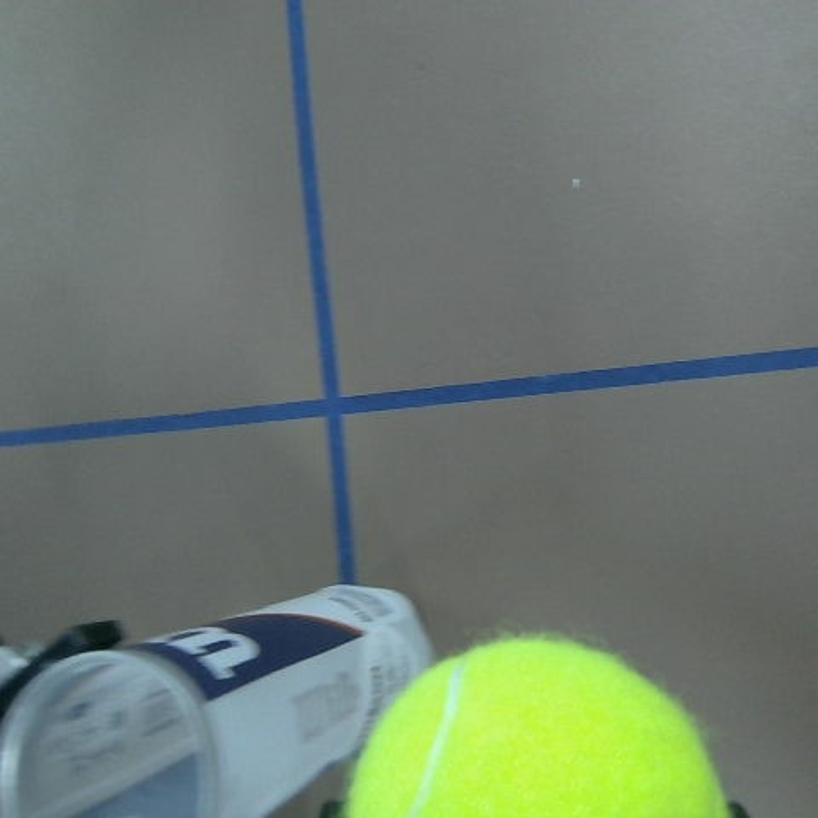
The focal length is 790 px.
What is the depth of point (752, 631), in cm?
39.4
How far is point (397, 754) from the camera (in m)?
0.126
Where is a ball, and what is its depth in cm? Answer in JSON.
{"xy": [525, 725], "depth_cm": 12.7}
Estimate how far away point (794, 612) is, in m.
0.388
